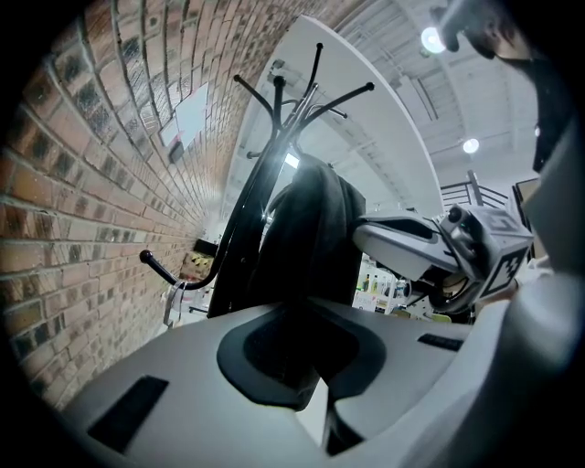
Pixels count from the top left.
Work out how far point x=229, y=149 is from the camera's viewpoint. Use a full sentence.
From where the picture was taken, point x=229, y=149 is about 1.50 m away.
Work out how far point x=366, y=119 is from the camera's viewpoint. Use a full sentence.
From where the picture was taken, point x=366, y=119 is about 1.24 m away.
Work out how far point x=264, y=125 is from the camera's viewpoint. Use a full sentence.
From where the picture was taken, point x=264, y=125 is about 1.70 m away.
Work out how far point x=197, y=214 is from the camera's viewpoint. Use a full sentence.
From where the picture was taken, point x=197, y=214 is about 1.51 m away.
